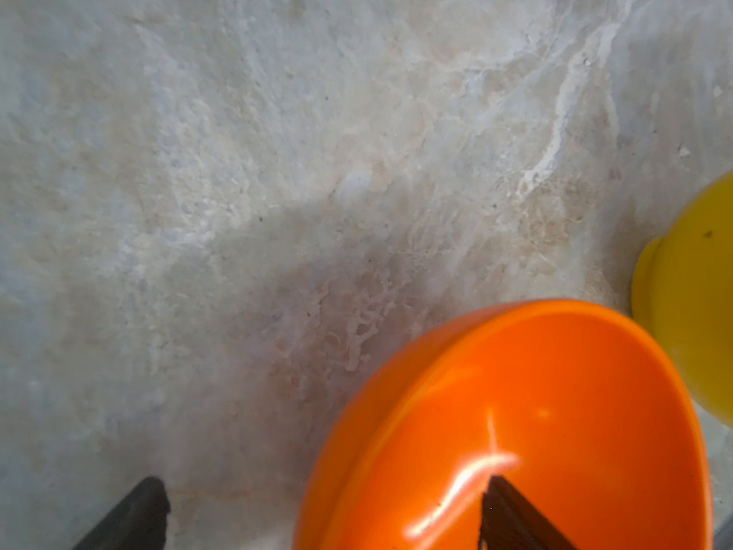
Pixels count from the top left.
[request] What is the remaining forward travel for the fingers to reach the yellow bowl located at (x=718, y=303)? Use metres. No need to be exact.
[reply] 0.05
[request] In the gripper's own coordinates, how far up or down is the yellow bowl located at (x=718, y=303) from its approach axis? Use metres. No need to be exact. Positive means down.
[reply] -0.02
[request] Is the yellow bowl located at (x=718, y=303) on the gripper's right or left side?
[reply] right
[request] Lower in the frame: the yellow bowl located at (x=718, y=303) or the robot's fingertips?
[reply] the robot's fingertips
